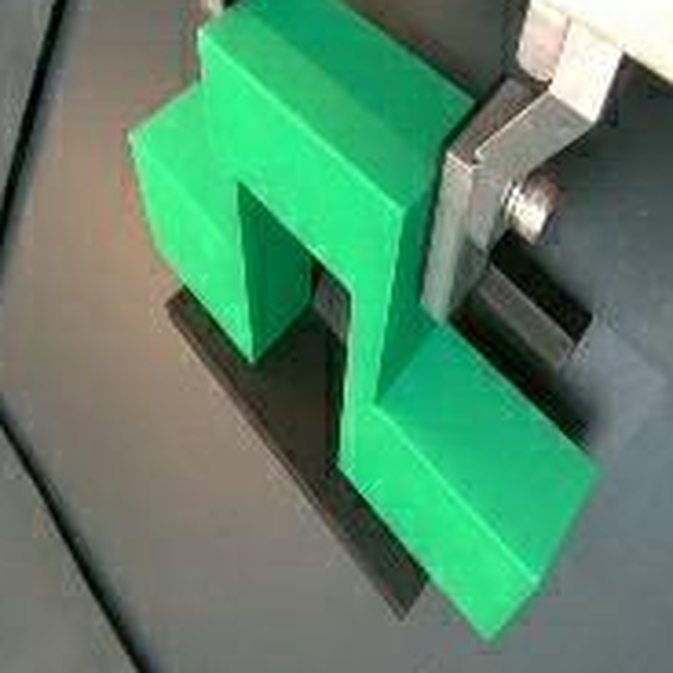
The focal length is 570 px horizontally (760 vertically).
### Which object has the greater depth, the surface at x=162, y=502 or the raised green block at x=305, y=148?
The surface at x=162, y=502

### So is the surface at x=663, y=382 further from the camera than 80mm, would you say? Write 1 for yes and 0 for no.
1

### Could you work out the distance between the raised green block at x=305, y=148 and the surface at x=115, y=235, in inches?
7.5in

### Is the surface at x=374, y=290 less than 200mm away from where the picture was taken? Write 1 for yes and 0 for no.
1

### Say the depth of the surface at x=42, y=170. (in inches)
11.9in

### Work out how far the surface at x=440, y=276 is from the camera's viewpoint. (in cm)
12.4cm

